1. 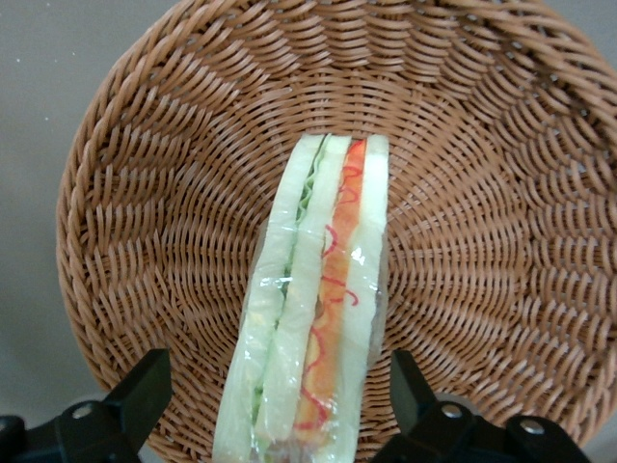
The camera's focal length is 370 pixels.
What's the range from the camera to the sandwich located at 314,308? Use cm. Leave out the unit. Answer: 13.7
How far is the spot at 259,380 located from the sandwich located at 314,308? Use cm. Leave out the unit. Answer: 3.1
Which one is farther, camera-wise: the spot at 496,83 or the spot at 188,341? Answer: spot at 188,341
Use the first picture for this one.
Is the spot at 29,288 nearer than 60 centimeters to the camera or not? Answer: Yes
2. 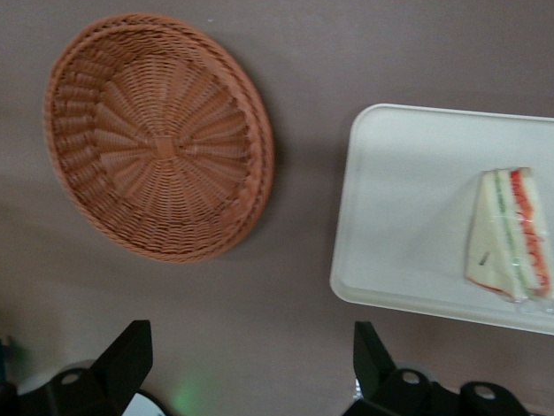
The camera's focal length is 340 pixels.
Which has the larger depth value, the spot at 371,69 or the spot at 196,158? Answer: spot at 196,158
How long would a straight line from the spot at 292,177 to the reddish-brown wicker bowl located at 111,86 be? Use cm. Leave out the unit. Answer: 25.6
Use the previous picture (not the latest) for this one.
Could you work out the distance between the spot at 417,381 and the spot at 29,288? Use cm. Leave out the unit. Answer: 27.1
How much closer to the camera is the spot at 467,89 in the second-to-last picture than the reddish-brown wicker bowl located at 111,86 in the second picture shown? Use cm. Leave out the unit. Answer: 24.6
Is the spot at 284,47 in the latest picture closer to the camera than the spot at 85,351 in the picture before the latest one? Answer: No
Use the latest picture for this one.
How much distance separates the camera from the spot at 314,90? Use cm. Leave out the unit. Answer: 40.0
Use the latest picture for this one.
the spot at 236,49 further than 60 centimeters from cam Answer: No
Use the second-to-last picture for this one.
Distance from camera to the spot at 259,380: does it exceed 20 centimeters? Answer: No
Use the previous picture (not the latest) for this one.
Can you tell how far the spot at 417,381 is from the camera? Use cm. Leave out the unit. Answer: 12.1
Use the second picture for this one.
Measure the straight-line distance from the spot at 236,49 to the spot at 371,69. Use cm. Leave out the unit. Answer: 15.5
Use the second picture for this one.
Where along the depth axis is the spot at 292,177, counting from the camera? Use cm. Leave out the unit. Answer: 44.1
